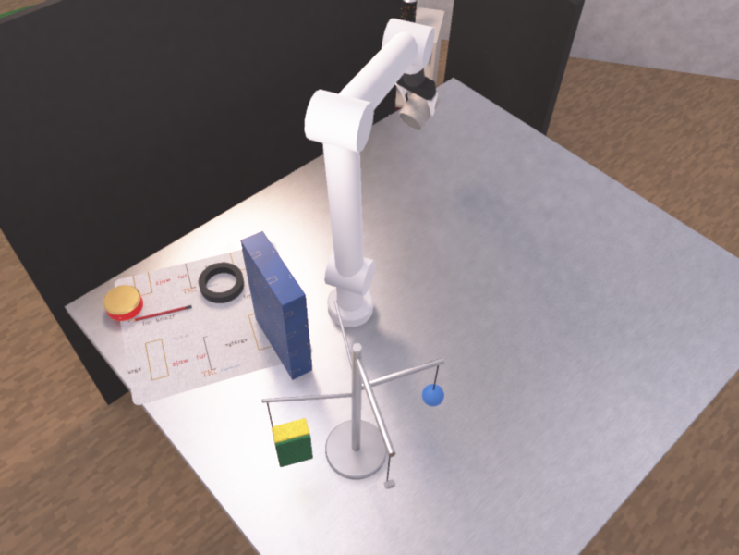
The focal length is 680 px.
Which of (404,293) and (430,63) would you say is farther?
(430,63)

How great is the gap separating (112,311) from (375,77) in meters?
0.817

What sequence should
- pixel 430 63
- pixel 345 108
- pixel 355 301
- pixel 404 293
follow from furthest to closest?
1. pixel 430 63
2. pixel 404 293
3. pixel 355 301
4. pixel 345 108

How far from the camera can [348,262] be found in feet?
4.659

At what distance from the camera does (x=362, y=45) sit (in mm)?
2183

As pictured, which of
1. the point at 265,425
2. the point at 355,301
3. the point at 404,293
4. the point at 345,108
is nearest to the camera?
the point at 345,108

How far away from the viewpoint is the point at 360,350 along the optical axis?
1.088 metres

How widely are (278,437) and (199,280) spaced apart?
22.13 inches

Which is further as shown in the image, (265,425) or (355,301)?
(355,301)

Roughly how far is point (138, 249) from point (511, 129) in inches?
45.85

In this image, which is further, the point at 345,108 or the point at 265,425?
the point at 265,425

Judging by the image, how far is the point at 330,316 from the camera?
5.242 ft

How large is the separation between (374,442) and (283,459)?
0.741 feet

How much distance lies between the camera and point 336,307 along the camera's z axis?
1.224 metres

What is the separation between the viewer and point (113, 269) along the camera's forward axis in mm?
2016

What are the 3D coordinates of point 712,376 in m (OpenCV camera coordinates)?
(0.767, 0.220, 1.529)

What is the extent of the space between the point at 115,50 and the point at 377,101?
0.756 meters

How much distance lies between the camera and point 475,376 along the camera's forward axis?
4.974 feet

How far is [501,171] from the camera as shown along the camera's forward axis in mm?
1920

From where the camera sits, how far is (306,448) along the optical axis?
1.244 meters

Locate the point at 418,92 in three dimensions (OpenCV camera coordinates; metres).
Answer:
(0.114, -0.426, 1.580)

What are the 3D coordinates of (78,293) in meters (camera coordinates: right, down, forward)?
(-0.842, 0.047, 1.977)

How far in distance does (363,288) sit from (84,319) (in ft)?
2.173
